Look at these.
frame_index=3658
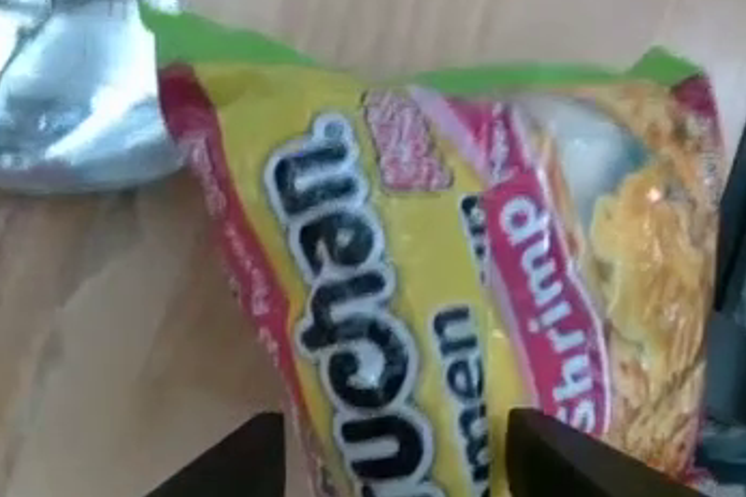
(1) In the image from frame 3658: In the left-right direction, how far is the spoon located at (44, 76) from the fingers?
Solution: 5.7 cm to the left
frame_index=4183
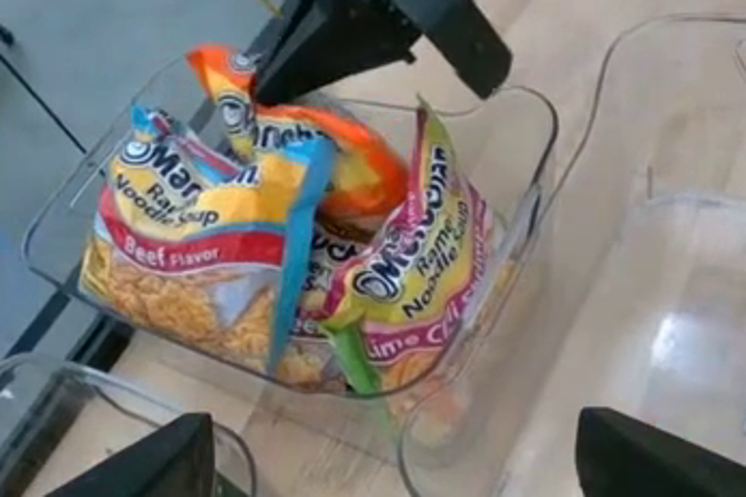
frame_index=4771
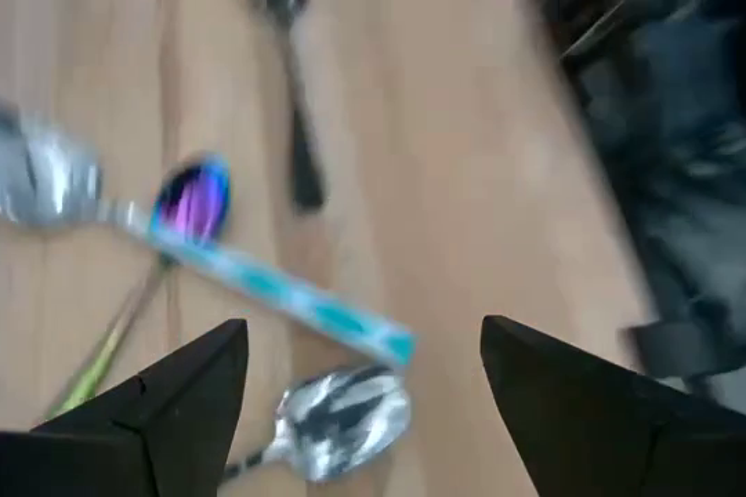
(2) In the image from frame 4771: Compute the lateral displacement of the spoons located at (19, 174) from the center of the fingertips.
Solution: 14.1 cm to the left
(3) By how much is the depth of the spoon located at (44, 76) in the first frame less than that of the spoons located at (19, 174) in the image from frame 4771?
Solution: 7.7 cm
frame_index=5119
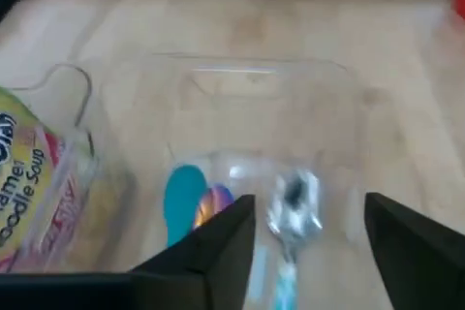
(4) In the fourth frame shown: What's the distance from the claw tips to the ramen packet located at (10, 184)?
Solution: approx. 16.3 cm
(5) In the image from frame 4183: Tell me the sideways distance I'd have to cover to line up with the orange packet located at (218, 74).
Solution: 6.8 cm to the left
